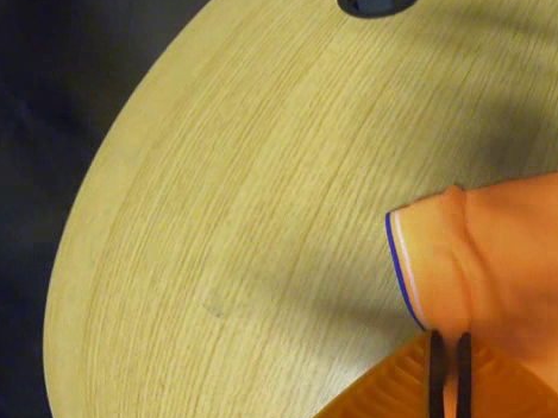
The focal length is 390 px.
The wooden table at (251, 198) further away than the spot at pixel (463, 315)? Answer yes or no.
yes

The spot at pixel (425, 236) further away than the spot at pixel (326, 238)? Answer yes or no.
no

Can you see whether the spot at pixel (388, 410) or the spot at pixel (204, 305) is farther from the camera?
The spot at pixel (204, 305) is further away.

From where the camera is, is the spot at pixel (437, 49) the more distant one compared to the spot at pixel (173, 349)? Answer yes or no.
no

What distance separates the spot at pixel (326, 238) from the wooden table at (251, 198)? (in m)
About 0.048 m, straight-line.

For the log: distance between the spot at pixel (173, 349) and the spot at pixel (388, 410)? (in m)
Best guess: 0.151 m.

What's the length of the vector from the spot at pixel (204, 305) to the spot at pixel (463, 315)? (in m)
Roughly 0.133 m.

